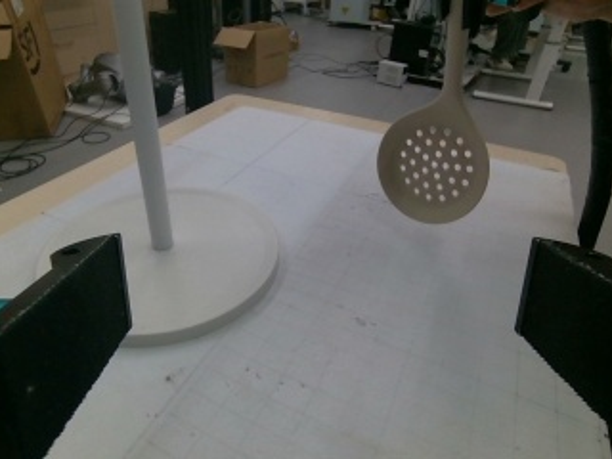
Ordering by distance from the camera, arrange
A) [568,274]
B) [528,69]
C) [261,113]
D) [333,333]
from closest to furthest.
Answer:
[568,274] → [333,333] → [261,113] → [528,69]

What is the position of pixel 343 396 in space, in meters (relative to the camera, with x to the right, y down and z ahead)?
(0.024, 0.109, 0.271)

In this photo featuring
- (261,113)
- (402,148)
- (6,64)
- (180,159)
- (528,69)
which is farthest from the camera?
(528,69)

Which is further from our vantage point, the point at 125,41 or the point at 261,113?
the point at 261,113

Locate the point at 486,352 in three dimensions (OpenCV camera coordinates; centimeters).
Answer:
(13.1, 9.0, 31.0)

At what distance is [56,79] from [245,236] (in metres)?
2.388

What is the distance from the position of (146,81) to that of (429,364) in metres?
0.279

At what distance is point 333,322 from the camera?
1.060 ft

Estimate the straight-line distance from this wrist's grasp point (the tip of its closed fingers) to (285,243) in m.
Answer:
0.288

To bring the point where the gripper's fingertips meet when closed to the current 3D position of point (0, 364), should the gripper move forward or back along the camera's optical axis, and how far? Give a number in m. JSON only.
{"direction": "back", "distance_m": 0.060}

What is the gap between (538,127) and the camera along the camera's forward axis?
2.567 metres

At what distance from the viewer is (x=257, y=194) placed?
18.68 inches

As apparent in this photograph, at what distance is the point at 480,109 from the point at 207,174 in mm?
2698

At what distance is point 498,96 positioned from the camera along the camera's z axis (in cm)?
297.0

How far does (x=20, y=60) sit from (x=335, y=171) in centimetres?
195.8

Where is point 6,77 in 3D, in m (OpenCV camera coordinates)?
(-1.382, -0.702, 1.822)

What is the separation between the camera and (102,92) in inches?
92.01

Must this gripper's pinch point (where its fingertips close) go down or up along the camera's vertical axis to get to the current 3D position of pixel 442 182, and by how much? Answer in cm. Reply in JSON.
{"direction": "up", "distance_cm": 5.0}

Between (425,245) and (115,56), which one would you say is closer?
(425,245)

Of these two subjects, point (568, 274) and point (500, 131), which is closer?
point (568, 274)

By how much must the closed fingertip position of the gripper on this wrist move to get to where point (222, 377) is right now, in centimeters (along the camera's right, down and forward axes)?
(-5.9, 9.2, 16.0)

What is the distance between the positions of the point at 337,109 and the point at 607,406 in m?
2.664

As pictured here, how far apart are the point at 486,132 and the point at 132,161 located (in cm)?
231.4

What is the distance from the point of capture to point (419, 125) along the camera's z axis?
1.228 ft

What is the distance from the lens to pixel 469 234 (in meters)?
0.436

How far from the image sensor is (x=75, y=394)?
7.2cm

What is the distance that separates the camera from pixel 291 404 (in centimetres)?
26.3
